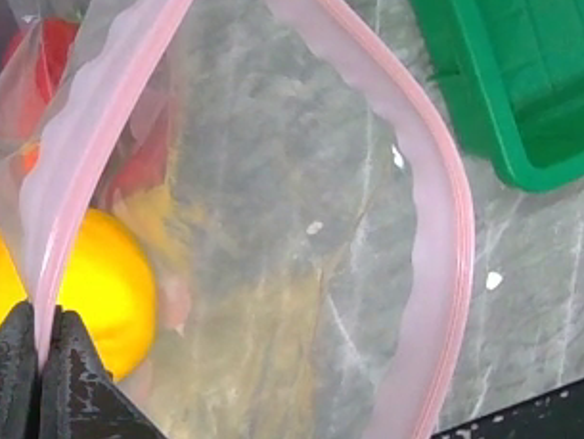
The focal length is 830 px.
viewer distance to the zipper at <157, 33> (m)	0.14
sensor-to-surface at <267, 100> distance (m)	0.43
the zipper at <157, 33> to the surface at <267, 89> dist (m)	0.29
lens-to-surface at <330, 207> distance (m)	0.45
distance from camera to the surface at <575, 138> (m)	0.44
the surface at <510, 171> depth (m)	0.41
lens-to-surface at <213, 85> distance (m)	0.42
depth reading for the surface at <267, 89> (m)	0.43
